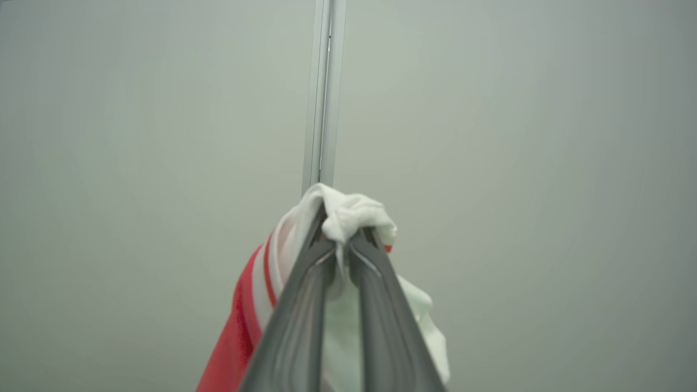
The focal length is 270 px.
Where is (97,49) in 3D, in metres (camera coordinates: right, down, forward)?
(-0.647, -0.373, 0.657)

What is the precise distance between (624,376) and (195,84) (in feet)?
3.91

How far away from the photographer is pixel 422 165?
595mm

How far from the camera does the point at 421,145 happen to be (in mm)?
599

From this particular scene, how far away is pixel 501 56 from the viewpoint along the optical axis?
59.9 centimetres

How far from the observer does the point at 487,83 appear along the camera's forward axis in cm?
59.7

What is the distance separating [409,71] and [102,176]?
786 mm

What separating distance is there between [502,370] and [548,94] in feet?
2.03

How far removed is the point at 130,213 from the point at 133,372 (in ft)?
1.25

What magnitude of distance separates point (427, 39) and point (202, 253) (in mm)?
725

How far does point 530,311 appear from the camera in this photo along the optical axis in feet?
1.85

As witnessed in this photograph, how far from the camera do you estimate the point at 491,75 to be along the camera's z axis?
0.60 m

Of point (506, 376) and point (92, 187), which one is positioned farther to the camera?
point (92, 187)

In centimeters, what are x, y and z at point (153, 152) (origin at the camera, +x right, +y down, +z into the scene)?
(-46.7, -9.8, 63.2)

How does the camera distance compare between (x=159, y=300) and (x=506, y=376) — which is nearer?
(x=506, y=376)

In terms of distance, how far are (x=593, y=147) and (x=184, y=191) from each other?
0.94 meters

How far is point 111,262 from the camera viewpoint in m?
0.63

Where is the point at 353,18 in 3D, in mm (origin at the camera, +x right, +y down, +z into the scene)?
(15, -413, 622)

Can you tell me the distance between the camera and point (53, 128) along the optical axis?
650 millimetres

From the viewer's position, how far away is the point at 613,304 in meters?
0.55
